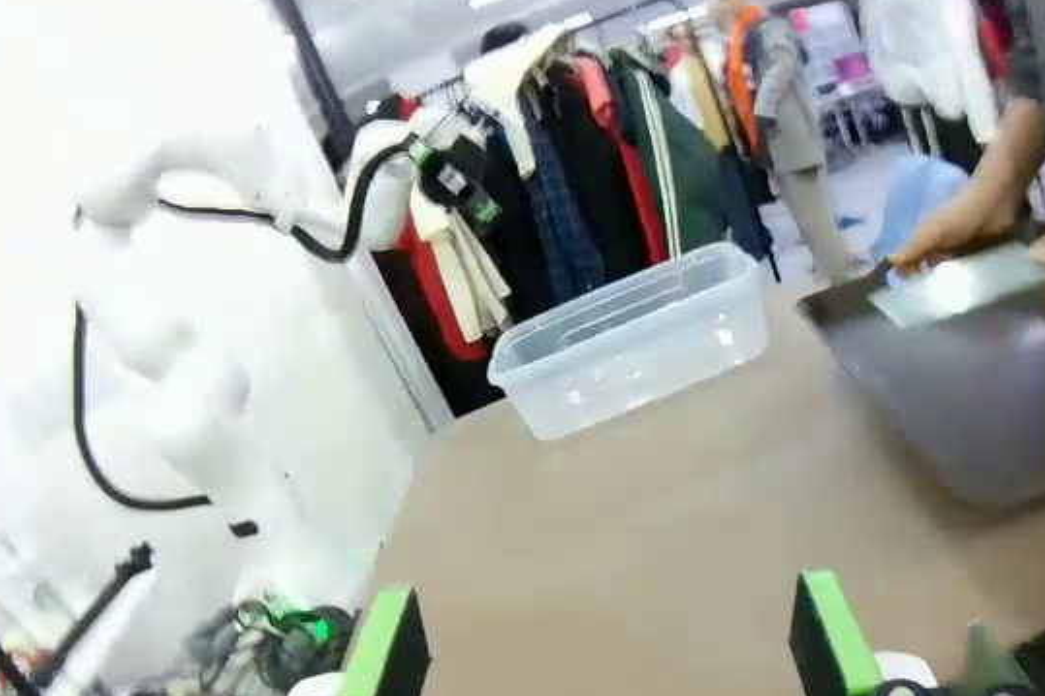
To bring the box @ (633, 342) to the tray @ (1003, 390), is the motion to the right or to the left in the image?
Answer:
right
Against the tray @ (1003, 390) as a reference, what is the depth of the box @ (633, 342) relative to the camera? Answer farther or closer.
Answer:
farther
